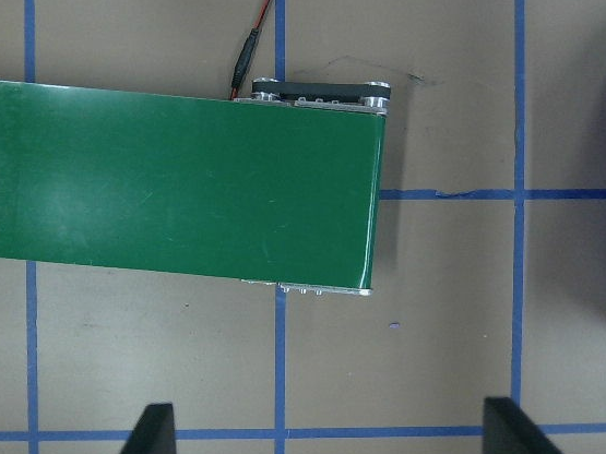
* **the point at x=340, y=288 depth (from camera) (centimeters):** 43.4
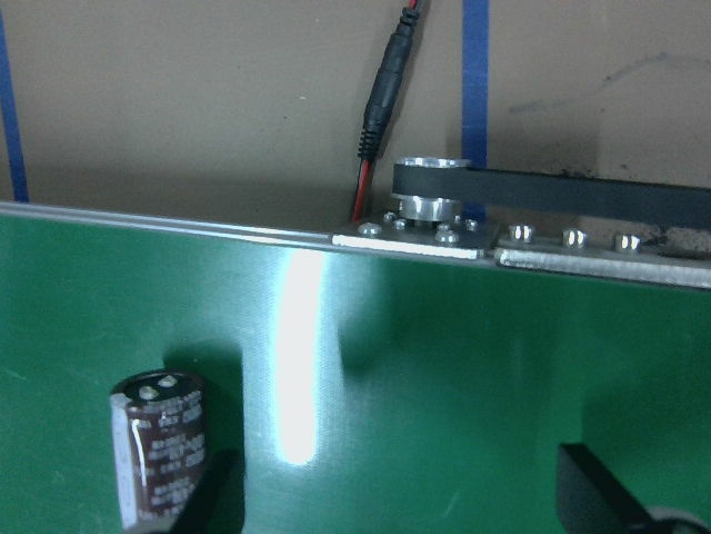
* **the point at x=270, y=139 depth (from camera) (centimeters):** 23.2
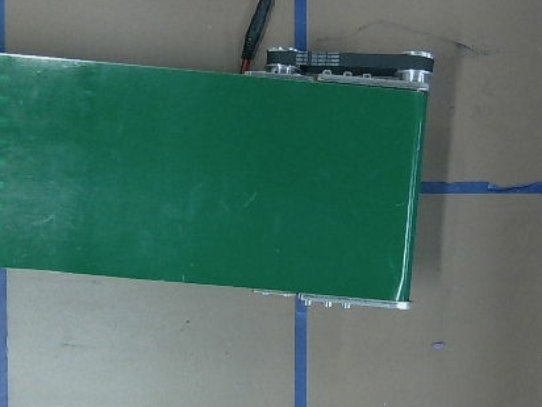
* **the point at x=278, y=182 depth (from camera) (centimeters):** 43.2
